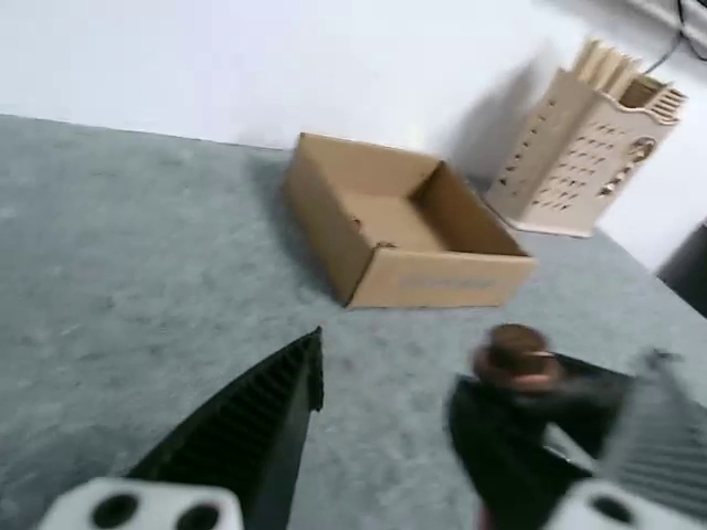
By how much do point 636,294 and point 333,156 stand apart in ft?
1.116

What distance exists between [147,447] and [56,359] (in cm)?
6.0

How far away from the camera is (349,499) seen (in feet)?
0.750

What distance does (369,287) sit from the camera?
0.328 metres

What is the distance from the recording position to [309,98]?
48.3cm

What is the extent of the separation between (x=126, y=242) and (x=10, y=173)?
0.086 metres

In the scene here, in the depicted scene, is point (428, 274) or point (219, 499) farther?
point (428, 274)

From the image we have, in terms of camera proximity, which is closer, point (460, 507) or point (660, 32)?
point (460, 507)

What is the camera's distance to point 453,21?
1.641 ft

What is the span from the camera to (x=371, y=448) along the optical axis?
0.833 ft

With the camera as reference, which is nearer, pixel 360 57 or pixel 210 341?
pixel 210 341

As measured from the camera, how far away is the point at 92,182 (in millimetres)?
330

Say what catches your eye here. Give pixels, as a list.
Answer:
- slatted wooden holder (586, 145)

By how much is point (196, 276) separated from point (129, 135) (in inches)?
6.16

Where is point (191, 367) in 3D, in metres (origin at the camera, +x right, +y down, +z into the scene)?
(-0.081, 0.051, 0.250)

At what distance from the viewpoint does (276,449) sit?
0.091 meters

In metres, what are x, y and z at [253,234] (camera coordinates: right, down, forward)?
(-0.071, -0.021, 0.353)

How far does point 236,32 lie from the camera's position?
406mm
